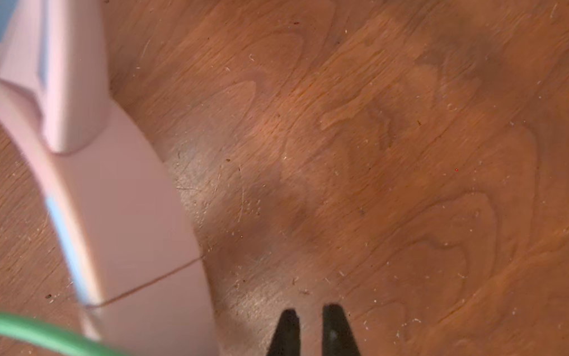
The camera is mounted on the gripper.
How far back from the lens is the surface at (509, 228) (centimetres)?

20.2cm

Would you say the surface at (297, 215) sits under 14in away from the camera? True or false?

true

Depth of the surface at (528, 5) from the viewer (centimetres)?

17.8cm

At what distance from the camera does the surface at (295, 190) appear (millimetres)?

226mm

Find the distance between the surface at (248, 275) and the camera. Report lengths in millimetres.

243mm

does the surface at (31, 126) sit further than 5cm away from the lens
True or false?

true

